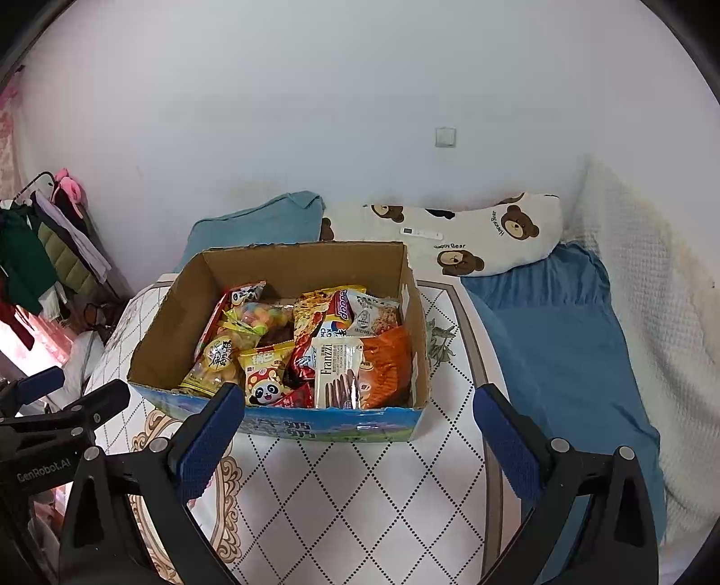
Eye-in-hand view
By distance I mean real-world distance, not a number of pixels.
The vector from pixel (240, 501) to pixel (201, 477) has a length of 26.3 cm.
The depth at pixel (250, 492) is 24.9 cm.
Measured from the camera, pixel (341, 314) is 36.7 cm away.
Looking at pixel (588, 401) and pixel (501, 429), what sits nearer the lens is pixel (501, 429).
